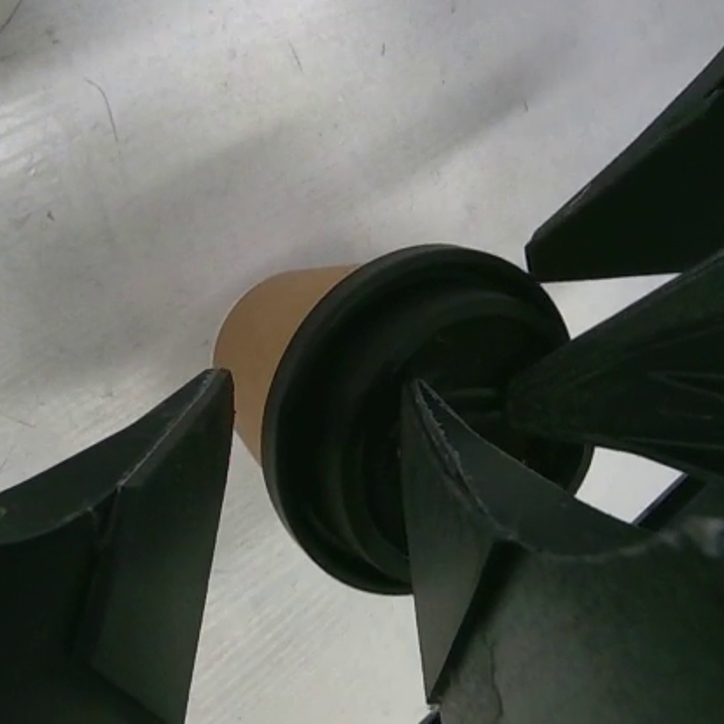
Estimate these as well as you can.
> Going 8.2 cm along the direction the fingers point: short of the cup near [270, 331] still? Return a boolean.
false
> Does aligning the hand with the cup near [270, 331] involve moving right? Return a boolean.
false
